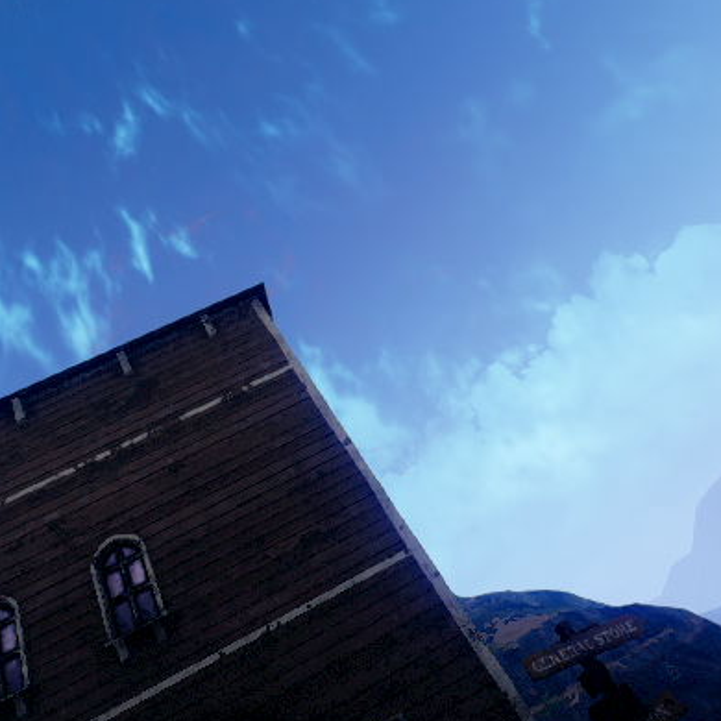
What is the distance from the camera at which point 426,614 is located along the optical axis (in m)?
7.92

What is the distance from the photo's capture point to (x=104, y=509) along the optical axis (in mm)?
9139

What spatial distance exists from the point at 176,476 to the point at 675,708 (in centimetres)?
733

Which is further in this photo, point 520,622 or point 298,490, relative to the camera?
point 520,622

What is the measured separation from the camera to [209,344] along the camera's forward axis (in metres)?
11.3

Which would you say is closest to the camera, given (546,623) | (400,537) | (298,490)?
(400,537)

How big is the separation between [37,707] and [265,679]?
10.2ft

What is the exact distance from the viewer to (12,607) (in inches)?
324

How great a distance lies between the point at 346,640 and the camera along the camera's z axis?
25.4ft

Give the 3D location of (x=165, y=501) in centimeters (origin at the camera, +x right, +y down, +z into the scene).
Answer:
(-315, 231, 917)

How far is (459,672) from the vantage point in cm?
745

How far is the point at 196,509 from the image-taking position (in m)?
9.06

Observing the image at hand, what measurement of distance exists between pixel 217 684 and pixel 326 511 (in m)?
2.78

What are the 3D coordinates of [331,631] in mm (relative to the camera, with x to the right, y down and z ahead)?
(-403, 3647, 7822)

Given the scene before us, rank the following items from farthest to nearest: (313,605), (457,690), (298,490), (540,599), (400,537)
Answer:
(540,599) > (298,490) > (400,537) > (313,605) > (457,690)

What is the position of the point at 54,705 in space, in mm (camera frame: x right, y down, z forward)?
(-4063, 4606, 7334)

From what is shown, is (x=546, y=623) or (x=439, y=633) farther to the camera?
(x=546, y=623)

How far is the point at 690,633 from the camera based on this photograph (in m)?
27.8

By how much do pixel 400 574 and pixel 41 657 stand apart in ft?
16.9

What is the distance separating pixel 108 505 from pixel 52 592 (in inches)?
58.9

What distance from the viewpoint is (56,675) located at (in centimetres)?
757

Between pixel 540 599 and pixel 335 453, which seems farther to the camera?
pixel 540 599

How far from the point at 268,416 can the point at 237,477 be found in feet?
4.09
